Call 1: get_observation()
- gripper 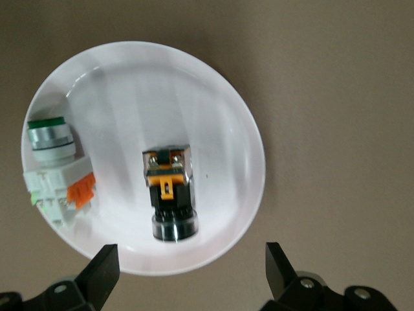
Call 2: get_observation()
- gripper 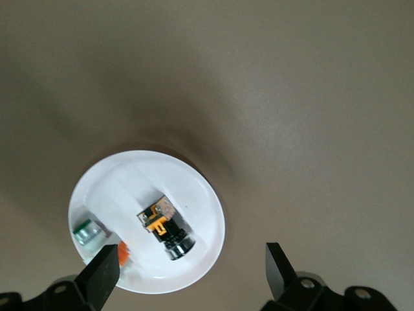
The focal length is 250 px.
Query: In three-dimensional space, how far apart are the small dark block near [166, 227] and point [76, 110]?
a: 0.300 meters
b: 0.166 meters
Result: b
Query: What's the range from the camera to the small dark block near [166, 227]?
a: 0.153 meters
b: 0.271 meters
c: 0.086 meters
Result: b
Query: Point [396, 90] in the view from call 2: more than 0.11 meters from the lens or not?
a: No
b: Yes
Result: b
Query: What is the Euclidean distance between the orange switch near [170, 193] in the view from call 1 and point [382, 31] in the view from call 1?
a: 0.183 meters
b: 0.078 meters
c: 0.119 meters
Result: a
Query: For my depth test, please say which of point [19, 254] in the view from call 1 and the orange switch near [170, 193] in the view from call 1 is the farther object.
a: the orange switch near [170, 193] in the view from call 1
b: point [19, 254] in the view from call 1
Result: b
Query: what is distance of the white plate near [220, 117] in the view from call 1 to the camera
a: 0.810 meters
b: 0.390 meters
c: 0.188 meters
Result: c
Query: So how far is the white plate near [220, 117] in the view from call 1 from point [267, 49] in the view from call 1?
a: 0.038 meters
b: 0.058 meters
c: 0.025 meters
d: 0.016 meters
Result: b
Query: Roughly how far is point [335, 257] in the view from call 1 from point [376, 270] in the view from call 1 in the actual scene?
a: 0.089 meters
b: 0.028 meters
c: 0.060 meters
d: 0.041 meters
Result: d
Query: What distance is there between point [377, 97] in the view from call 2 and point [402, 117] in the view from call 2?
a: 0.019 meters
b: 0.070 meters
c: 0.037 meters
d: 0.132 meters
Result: c
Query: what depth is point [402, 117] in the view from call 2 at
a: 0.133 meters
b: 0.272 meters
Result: b
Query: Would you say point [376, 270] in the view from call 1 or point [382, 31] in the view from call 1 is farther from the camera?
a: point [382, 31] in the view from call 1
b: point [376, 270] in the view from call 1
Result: b
